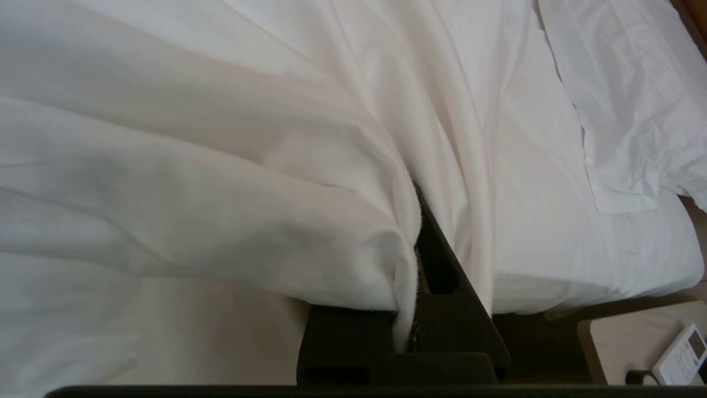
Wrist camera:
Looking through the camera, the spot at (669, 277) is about 54.2 cm away.
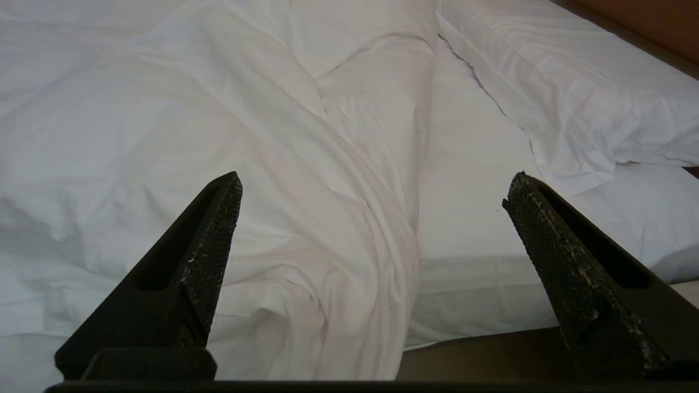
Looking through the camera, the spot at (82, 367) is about 6.1 cm away.
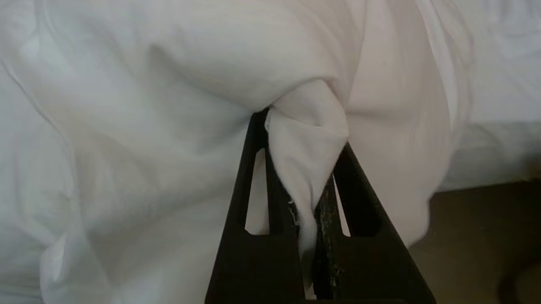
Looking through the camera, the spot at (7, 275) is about 42.2 cm away.
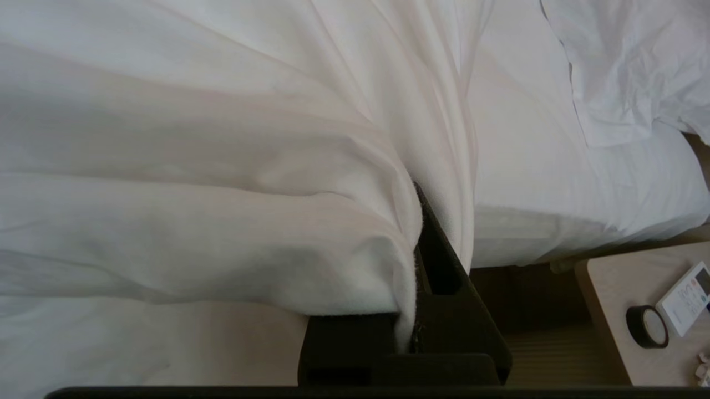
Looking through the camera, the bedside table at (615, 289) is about 48.7 cm away.
